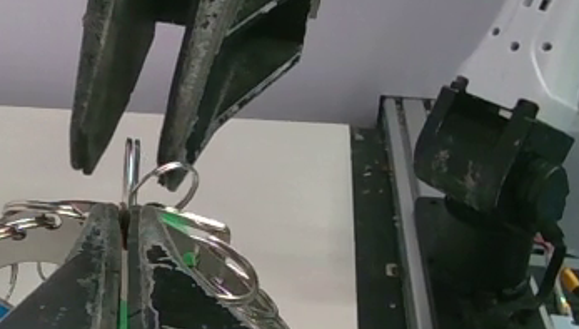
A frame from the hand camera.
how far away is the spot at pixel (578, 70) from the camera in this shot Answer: Roughly 47.8 centimetres.
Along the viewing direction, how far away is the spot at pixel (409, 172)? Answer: Roughly 71.1 centimetres.
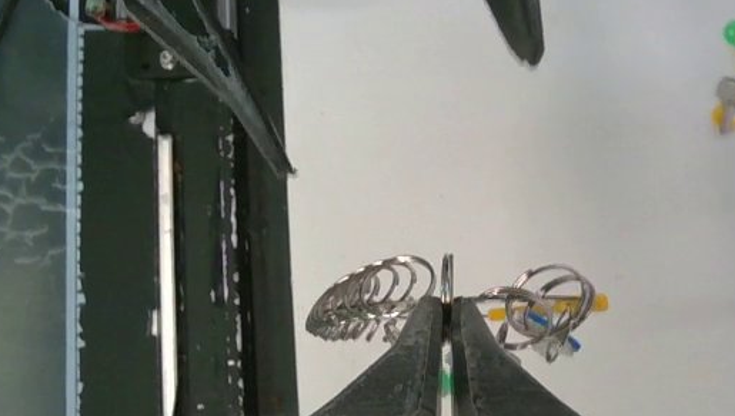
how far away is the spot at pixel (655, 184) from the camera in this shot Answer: Roughly 48.0 centimetres.
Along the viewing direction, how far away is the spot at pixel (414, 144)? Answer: Roughly 50.3 centimetres.
